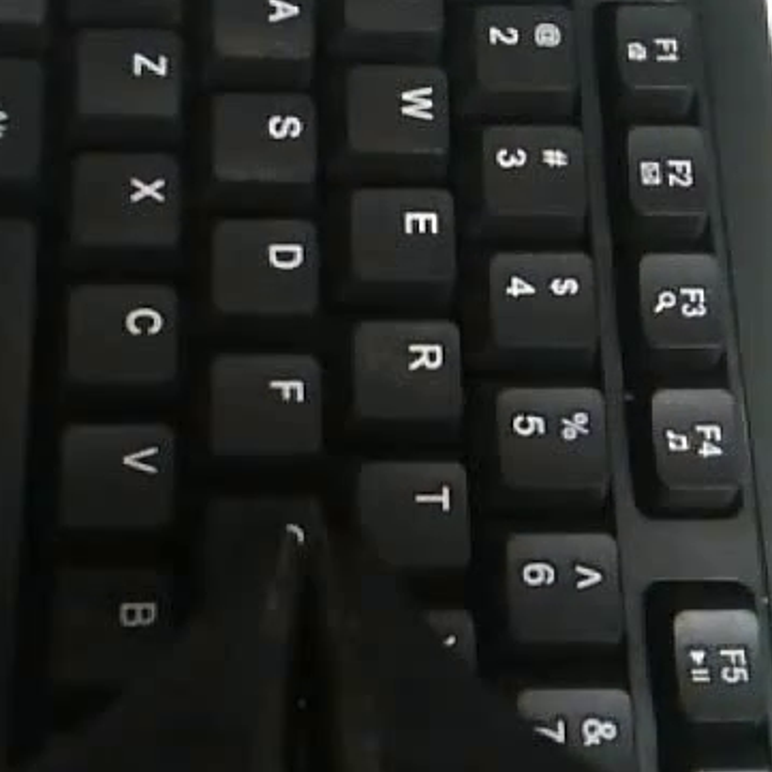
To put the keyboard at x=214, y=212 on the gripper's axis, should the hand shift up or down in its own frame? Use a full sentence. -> In gripper coordinates, the vertical direction toward the keyboard at x=214, y=212 is up.
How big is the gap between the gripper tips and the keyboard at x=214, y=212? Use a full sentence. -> From the fingertips, the distance to the keyboard comes to 0.060 m.
